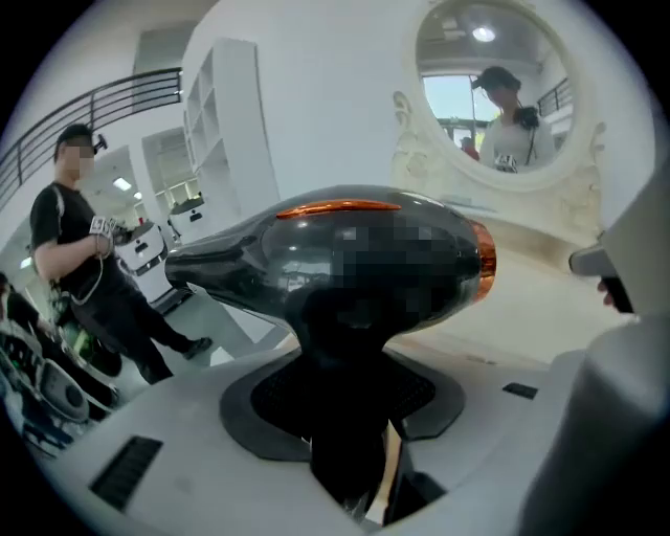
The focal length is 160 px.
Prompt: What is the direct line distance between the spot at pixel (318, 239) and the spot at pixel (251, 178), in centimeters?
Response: About 91.1 centimeters, straight-line.

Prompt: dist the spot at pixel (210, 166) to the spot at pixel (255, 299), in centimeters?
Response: Looks like 151.4 centimeters.

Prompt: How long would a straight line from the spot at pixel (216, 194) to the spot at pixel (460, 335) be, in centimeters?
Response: ~160.3 centimeters

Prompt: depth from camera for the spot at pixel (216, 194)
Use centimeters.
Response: Maybe 104.1 centimeters.

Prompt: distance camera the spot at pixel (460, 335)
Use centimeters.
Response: Approximately 16.2 centimeters.

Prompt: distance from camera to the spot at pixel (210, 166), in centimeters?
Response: Close to 92.4 centimeters.

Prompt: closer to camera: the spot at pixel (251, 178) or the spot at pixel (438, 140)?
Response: Going with the spot at pixel (438, 140).

